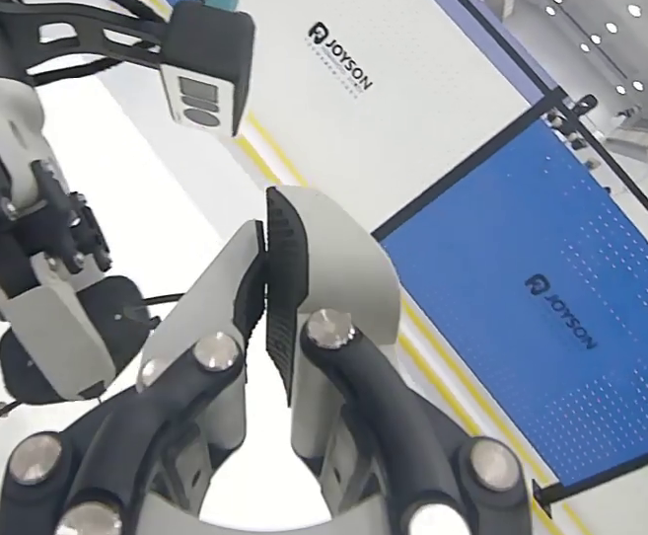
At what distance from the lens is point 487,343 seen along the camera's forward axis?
7.051 feet

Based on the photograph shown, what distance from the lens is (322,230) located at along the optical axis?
98mm

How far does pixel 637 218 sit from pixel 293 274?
80.40 inches

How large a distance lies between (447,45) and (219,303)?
1.737m

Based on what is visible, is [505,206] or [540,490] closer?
[505,206]

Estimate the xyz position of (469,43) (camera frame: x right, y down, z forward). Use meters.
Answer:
(0.495, -0.753, 1.577)

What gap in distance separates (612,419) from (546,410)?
0.259m

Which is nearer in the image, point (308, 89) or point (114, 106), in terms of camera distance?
point (114, 106)

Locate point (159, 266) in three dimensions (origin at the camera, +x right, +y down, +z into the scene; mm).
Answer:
(-181, 1, 510)

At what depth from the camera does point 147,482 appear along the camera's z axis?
2.69 inches

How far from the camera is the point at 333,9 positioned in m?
1.614

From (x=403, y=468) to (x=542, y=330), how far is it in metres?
2.174

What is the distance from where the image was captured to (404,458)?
0.235 ft

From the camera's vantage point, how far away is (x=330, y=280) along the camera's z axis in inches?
3.69

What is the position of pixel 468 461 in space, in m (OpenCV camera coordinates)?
(0.020, 0.027, 0.076)

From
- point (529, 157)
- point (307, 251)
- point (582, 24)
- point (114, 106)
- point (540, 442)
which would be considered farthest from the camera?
point (582, 24)

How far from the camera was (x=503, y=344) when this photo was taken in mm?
2136

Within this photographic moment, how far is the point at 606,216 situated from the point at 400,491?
78.79 inches

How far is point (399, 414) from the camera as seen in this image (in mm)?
76

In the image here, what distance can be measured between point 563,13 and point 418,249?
6.160 meters

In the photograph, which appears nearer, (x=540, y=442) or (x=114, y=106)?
(x=114, y=106)

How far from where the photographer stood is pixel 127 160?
56.0 cm

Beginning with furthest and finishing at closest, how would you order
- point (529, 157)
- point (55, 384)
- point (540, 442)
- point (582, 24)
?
point (582, 24), point (540, 442), point (529, 157), point (55, 384)
